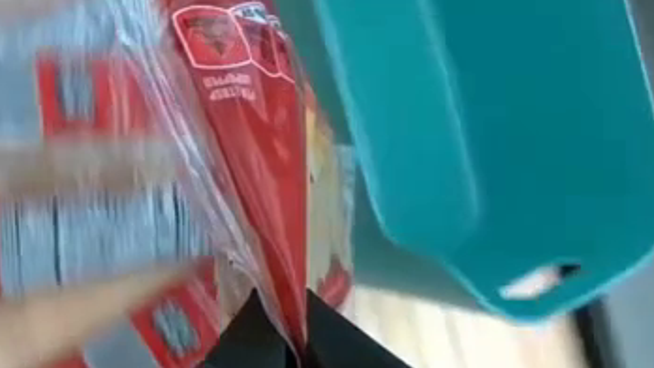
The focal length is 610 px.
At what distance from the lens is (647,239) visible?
0.370 m

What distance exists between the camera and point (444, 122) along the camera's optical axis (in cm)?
44.8

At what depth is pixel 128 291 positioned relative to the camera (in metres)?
0.291

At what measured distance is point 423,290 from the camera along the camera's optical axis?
11.95 inches

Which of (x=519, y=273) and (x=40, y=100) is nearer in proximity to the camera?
(x=40, y=100)

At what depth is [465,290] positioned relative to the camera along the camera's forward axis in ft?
0.902

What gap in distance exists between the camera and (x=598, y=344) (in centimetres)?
50.4

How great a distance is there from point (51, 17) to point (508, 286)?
0.902 ft

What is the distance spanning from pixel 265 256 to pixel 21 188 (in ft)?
0.624

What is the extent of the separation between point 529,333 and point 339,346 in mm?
429

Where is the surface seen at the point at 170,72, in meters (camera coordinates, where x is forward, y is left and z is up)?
(0.095, 0.025, 0.018)

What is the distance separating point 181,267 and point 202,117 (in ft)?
0.736

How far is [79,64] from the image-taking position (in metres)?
0.269

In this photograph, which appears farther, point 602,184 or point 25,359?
point 602,184

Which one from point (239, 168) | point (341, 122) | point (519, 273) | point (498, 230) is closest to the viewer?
point (239, 168)

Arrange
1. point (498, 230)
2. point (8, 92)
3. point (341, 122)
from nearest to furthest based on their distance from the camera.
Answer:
point (8, 92) → point (341, 122) → point (498, 230)

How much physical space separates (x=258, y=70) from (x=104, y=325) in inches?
8.64

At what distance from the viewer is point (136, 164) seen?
270 mm

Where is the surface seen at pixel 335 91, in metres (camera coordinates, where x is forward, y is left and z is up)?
(0.295, -0.003, 0.044)

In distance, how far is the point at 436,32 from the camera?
446 mm

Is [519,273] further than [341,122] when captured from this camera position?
Yes

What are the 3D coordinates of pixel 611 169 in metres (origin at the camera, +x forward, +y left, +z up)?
(0.397, -0.168, 0.008)

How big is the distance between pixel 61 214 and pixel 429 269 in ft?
0.543
